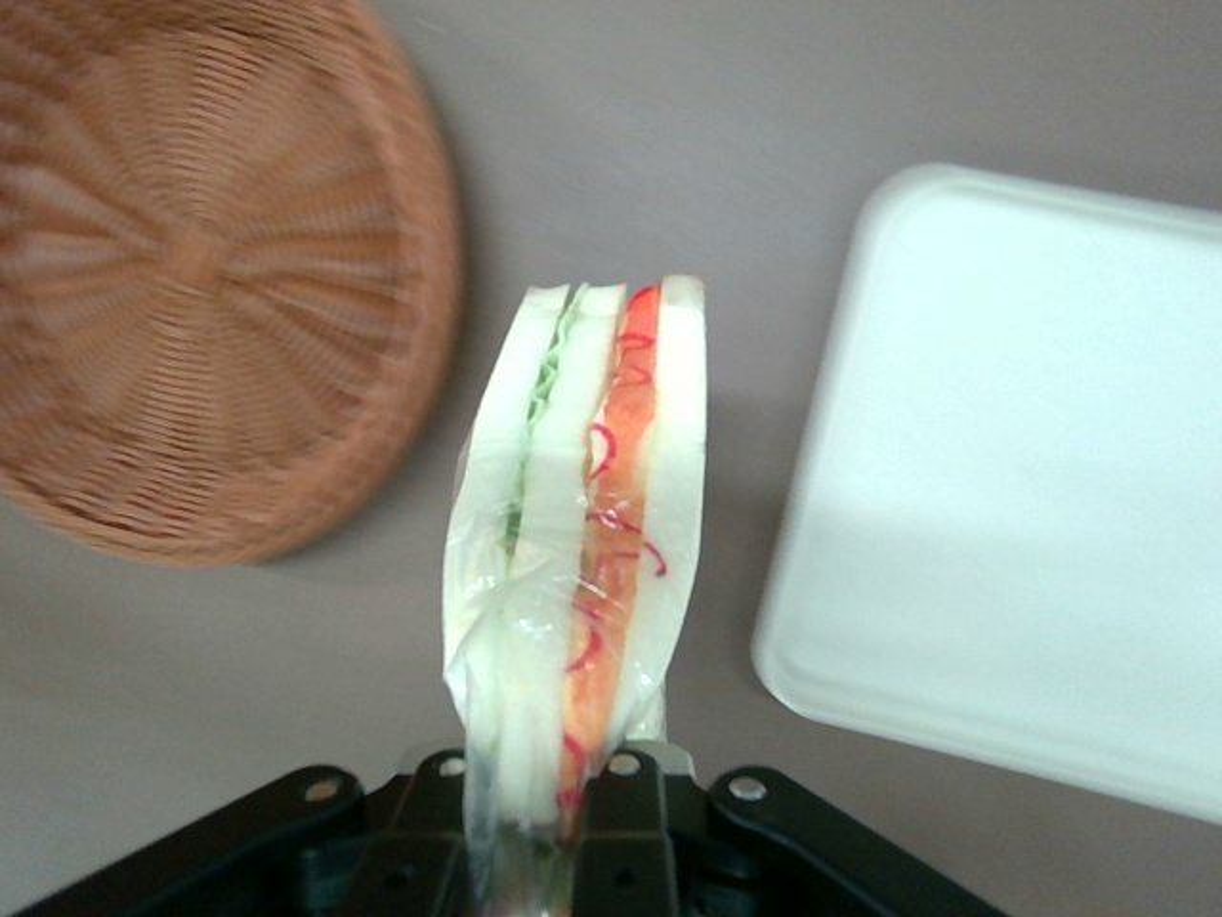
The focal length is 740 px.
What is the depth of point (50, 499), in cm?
36.6
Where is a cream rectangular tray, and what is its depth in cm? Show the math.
Location: (1032, 478)
Opposite edges: (978, 762), (1121, 197)
Size in the image = sqrt((1121 - 978)^2 + (762 - 197)^2) = 583 px
Physical size ≈ 27.6 cm
Distance from the camera = focal length * physical size / size in the image = 740 * 27.6 / 583 = 35.0 cm
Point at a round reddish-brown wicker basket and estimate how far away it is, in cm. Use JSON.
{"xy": [189, 285], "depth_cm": 37.6}
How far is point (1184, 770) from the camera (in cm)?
36.1
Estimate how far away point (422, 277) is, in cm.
30.9
